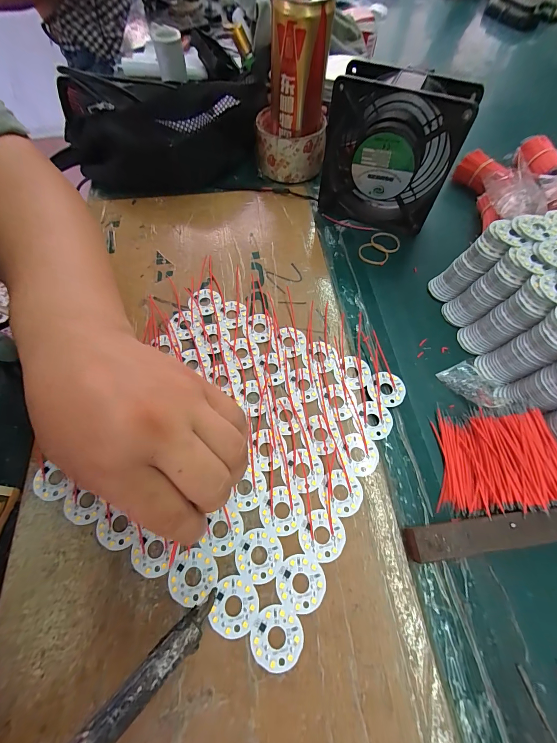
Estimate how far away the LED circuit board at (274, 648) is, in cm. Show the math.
Endpoints: (276, 604), (276, 674)
Physical size ≈ 4.1 cm
Apparent size = 674 - 604 = 70 px
Focal length ≈ 300 px
Distance = focal length * physical size / apparent size = 300 * 4.1 / 70 = 17.6 cm
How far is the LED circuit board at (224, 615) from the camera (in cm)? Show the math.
Endpoints: (233, 575), (233, 640)
Physical size ≈ 4.0 cm
Apparent size = 640 - 575 = 65 px
Distance = focal length * physical size / apparent size = 300 * 4.0 / 65 = 18.5 cm
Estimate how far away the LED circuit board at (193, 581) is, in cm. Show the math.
Endpoints: (193, 547), (193, 607)
Physical size ≈ 3.8 cm
Apparent size = 607 - 547 = 60 px
Distance = focal length * physical size / apparent size = 300 * 3.8 / 60 = 19.0 cm
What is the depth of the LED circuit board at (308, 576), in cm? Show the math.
Endpoints: (301, 553), (301, 615)
Physical size ≈ 3.9 cm
Apparent size = 615 - 553 = 62 px
Distance = focal length * physical size / apparent size = 300 * 3.9 / 62 = 18.9 cm
